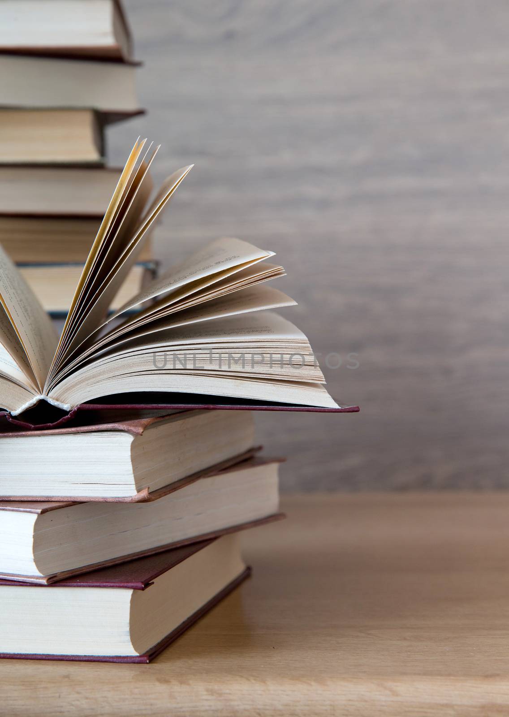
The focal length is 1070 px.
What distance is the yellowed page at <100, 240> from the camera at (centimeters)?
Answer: ~53.6 centimetres.
